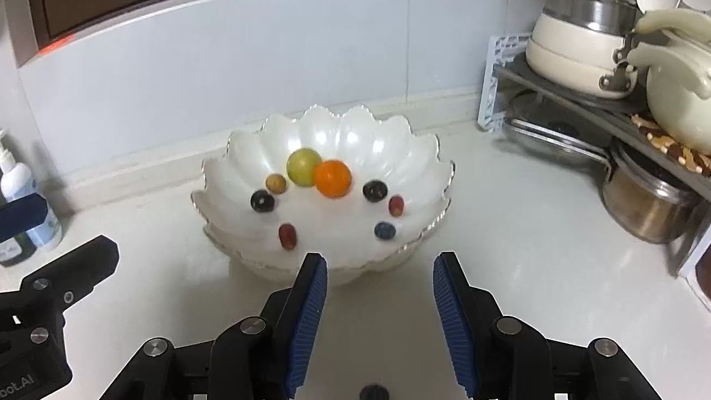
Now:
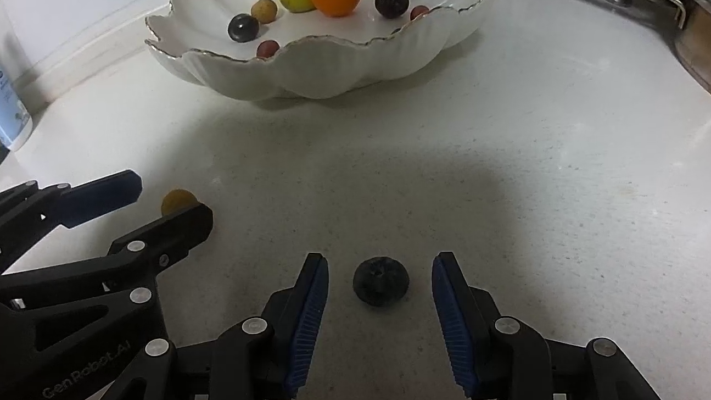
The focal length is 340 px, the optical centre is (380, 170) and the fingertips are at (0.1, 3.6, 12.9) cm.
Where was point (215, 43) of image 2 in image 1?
[241, 211]
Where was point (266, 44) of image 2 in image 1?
[285, 229]
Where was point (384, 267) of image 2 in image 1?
[376, 390]
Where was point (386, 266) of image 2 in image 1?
[377, 389]
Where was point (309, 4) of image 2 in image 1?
[311, 183]
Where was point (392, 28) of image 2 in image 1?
[376, 216]
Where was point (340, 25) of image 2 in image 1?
[336, 208]
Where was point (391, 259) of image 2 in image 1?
[381, 385]
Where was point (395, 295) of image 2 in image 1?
out of view
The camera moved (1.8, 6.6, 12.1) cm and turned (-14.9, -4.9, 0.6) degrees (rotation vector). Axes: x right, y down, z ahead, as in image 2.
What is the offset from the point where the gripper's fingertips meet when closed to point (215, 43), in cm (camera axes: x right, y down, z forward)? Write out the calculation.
Match in image 1: (241, 211)
Lens distortion: too large to triangulate
Depth by eye ≈ 26.4 cm
Right of the camera ≈ -14.8 cm
Down from the camera ≈ -11.5 cm
Offset = (right, down, depth) − fingertips = (-14.8, -11.5, 26.4) − (0.1, 3.6, 12.9) = (-14.9, -15.1, 13.5) cm
Would the fingertips close on that exact spot? no
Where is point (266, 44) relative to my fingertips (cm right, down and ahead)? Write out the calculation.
Match in image 1: (285, 229)
Lens distortion: too large to triangulate
Depth by eye ≈ 23.9 cm
Right of the camera ≈ -8.8 cm
Down from the camera ≈ -9.7 cm
Offset = (right, down, depth) − fingertips = (-8.8, -9.7, 23.9) − (0.1, 3.6, 12.9) = (-8.9, -13.3, 11.0) cm
Would the fingertips close on that exact spot? no
